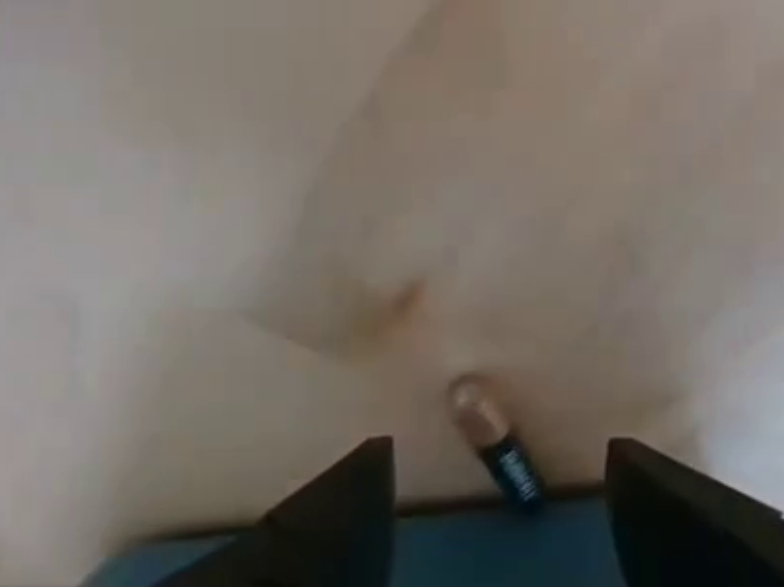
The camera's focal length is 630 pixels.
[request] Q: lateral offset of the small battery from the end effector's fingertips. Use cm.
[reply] 0.2 centimetres to the left
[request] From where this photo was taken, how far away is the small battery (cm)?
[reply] 14.3 centimetres
